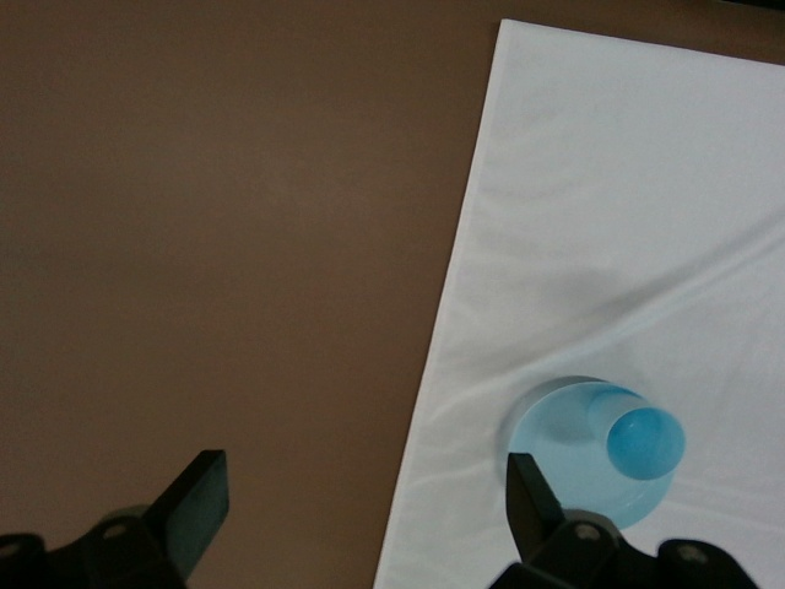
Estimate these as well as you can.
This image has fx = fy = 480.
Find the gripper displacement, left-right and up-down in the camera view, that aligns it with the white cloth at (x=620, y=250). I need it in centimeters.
24.9 centimetres to the right / 8.4 centimetres up.

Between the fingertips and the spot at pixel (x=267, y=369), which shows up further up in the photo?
The spot at pixel (x=267, y=369).

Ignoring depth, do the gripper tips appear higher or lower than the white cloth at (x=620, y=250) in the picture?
Lower.

